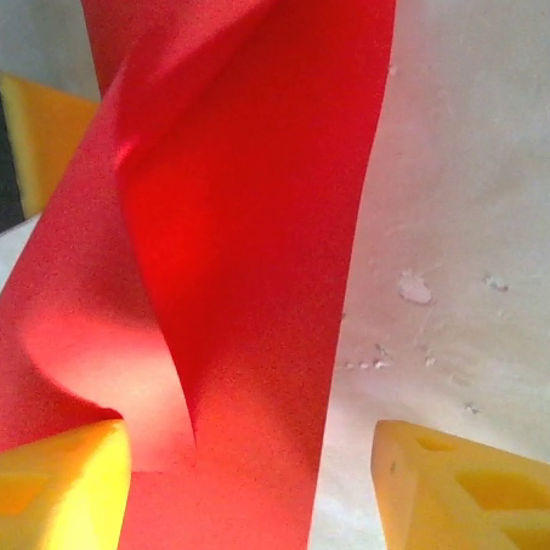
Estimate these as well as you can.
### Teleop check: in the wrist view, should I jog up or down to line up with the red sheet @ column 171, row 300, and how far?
up 1.0 cm

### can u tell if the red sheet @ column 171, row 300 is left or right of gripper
left

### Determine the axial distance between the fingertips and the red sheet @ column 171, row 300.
approximately 3.9 cm

